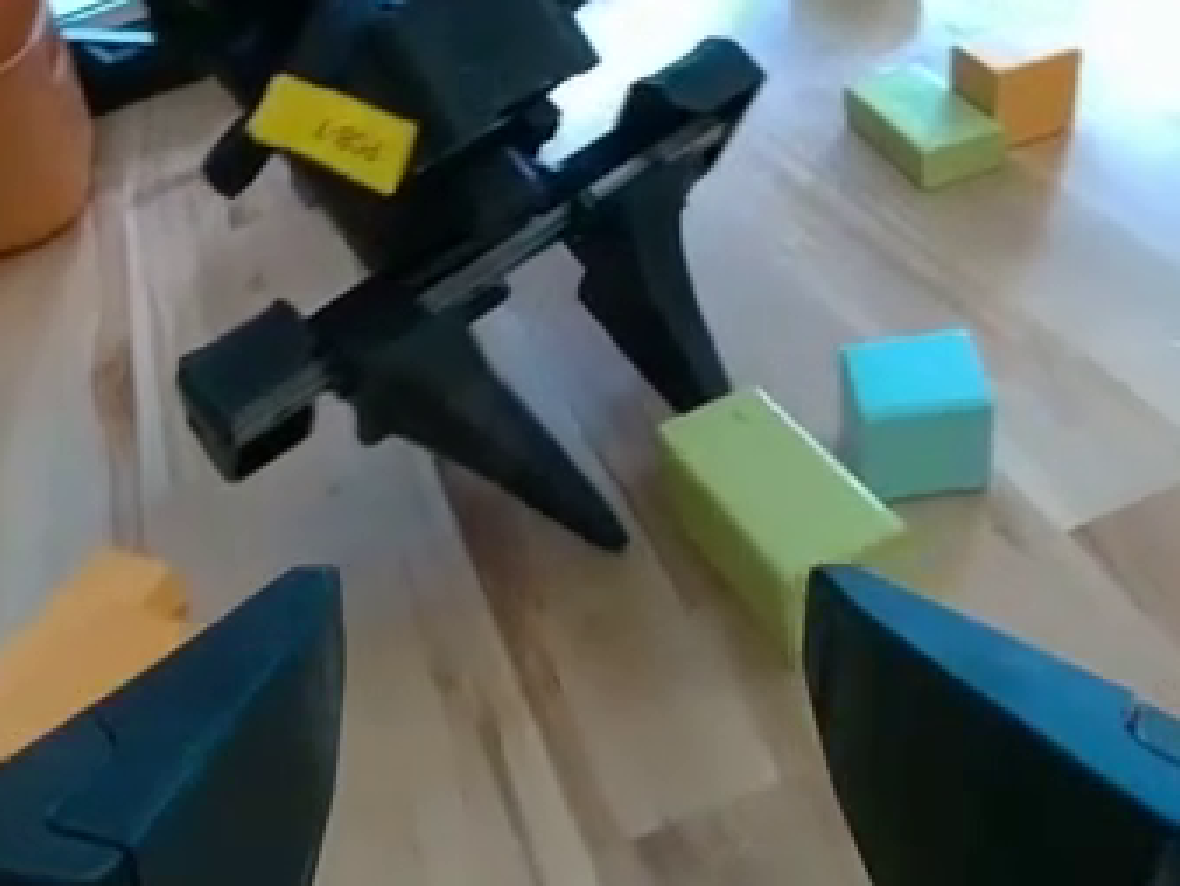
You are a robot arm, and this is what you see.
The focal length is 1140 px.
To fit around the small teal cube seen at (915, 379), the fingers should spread 3.3 cm.
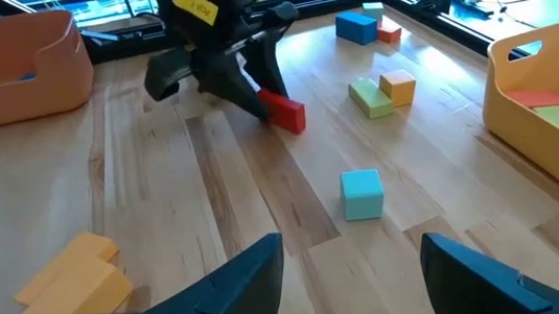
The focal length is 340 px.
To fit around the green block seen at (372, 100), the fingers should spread 3.0 cm.
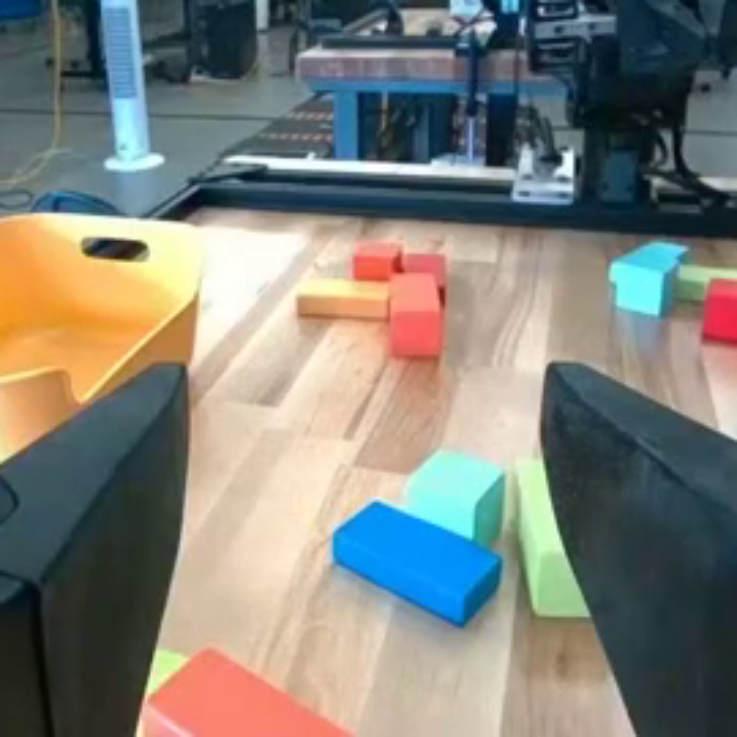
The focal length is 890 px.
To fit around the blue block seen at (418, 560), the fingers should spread 3.0 cm.
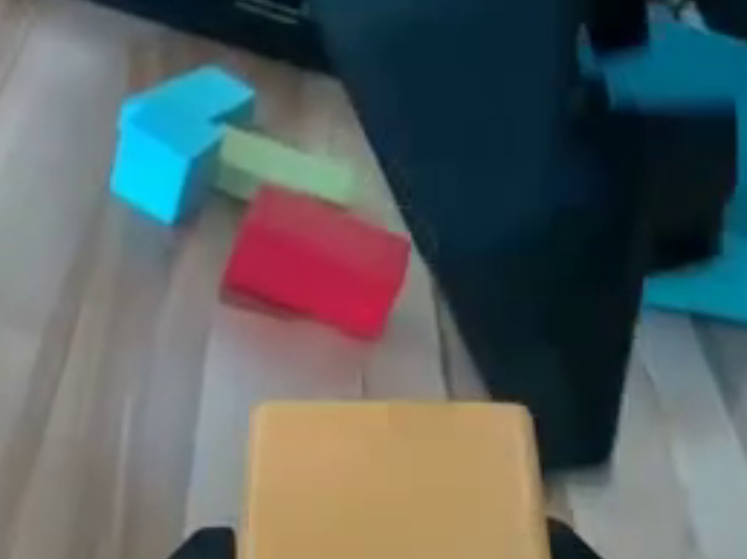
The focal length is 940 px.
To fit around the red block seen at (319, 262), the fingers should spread 4.0 cm.
